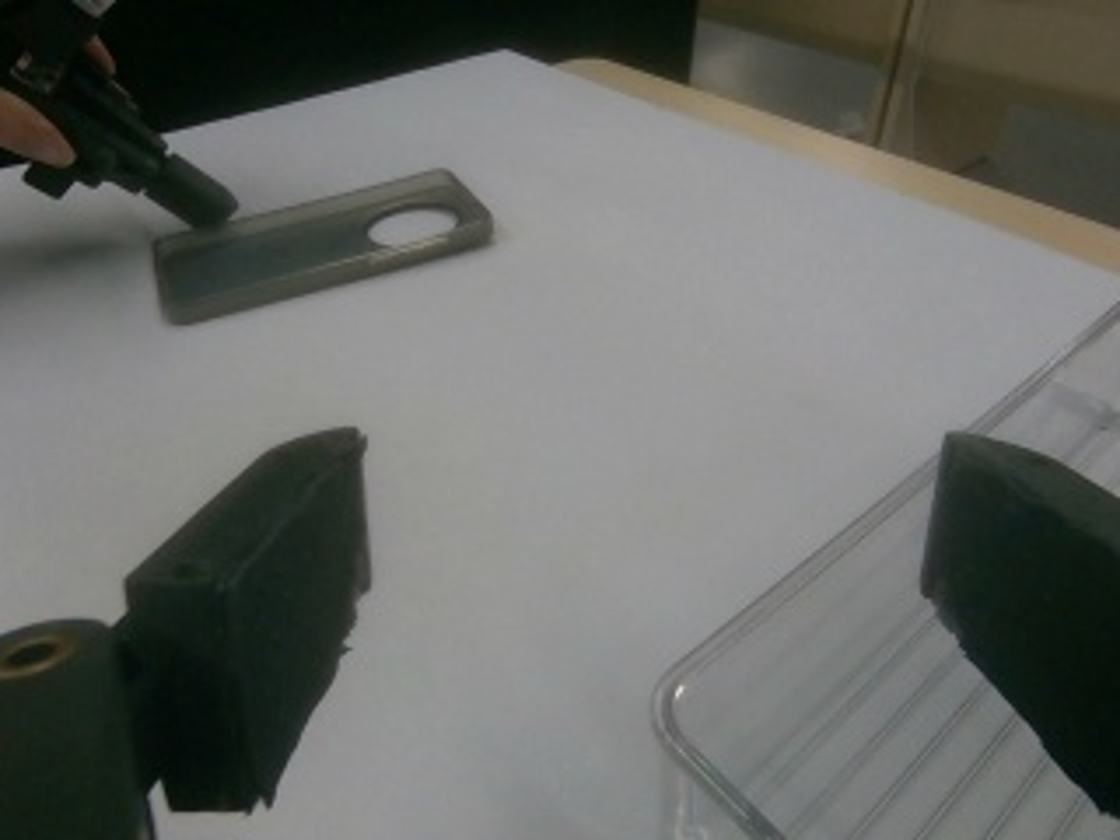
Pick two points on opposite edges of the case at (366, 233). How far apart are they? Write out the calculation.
Physical size ≈ 16.8 cm
Endpoints: (159, 285), (485, 204)
Size in the image = √((485 − 159)² + (285 − 204)²) = 336 px
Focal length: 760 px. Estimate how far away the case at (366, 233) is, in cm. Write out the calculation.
Depth = focal length × physical size / size in the image = 760 × 16.8 / 336 = 38.0 cm
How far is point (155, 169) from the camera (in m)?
0.380
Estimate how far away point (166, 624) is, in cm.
6.3
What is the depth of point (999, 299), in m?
0.354
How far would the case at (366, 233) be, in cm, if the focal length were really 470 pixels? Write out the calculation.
Depth = focal length × physical size / size in the image = 470 × 16.8 / 336 = 23.5 cm
